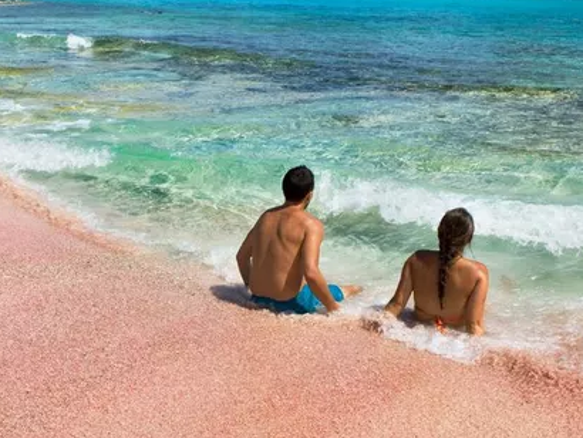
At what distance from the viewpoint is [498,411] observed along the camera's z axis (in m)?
4.54

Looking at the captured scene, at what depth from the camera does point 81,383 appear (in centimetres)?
465

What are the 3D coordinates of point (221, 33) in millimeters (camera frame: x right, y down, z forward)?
(-3960, -10447, 40943)

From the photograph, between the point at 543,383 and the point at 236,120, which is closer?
the point at 543,383

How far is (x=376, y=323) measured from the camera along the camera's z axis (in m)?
5.61

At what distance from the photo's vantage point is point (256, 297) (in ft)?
19.8

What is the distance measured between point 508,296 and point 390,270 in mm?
1170

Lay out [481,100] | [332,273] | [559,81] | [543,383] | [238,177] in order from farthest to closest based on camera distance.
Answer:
[559,81] > [481,100] > [238,177] > [332,273] > [543,383]

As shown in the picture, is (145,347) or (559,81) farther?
(559,81)

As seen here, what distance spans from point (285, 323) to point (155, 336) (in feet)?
3.18

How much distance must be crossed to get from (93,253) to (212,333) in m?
2.18

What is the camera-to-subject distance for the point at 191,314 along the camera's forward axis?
578cm

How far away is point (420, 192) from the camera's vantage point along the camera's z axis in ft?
31.0

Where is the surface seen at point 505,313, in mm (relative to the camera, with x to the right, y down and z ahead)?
(1761, 767, 6279)

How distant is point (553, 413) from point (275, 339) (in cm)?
189

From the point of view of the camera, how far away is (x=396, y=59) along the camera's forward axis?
90.4 ft

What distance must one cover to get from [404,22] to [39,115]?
42.9 metres

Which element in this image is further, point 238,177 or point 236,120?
point 236,120

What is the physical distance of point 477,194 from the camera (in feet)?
32.0

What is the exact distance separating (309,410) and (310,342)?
93cm

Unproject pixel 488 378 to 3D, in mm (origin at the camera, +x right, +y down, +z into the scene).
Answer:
(1263, 1017, 4934)

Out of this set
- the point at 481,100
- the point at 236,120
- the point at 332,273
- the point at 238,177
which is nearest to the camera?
the point at 332,273

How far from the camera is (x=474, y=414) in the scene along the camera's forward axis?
4499 mm
